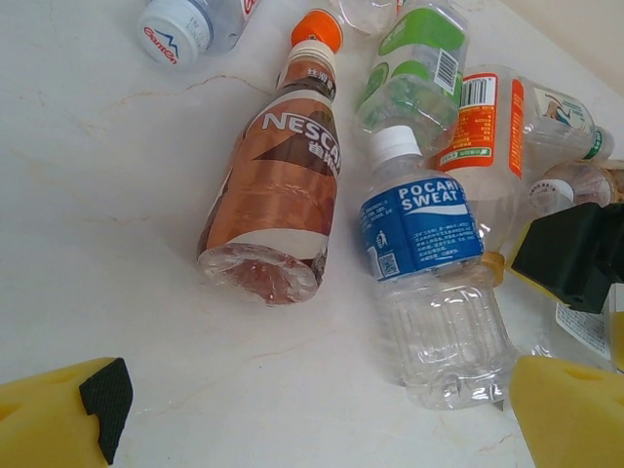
- How far sideways must you move the gripper to be aligned with the blue Pocari Sweat bottle located at 429,263? In millimeters, please.
- I'd say 60 millimeters right.
- Find: distance between gripper tips and the brown Nescafe bottle located at 279,185. In millimeters, please.
- That's about 88 millimeters.
- How far in front of the end effector tip, along its axis, is the blue Pocari Sweat bottle located at 429,263? In millimeters, please.
- 109 millimeters in the pointing direction.
